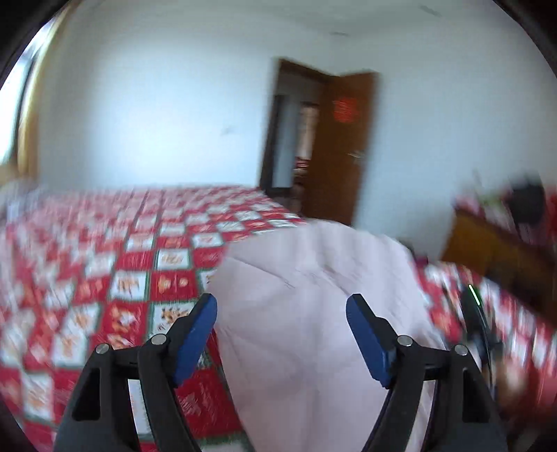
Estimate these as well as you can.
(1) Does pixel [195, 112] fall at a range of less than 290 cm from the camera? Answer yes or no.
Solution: yes
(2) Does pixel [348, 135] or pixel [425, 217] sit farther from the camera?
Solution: pixel [348, 135]
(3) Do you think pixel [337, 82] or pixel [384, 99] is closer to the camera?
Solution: pixel [384, 99]
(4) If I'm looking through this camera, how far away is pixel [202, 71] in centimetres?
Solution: approximately 147 cm
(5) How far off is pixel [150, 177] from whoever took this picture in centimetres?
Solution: approximately 167 cm
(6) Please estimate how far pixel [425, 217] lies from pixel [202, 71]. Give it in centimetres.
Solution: approximately 249 cm
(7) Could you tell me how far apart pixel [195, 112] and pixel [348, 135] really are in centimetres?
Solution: approximately 162 cm
